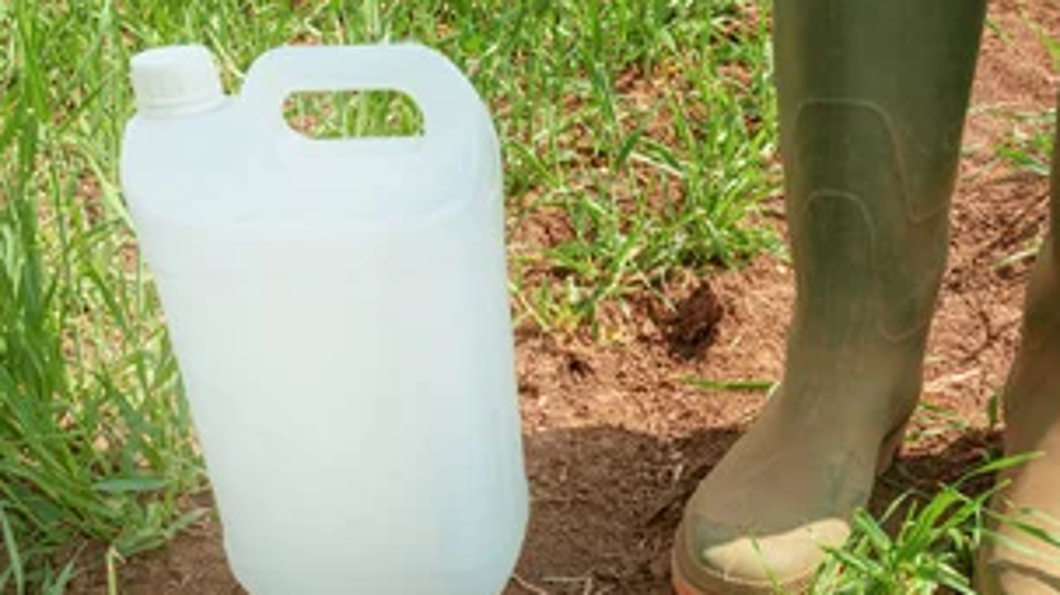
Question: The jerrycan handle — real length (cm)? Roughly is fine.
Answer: 12cm

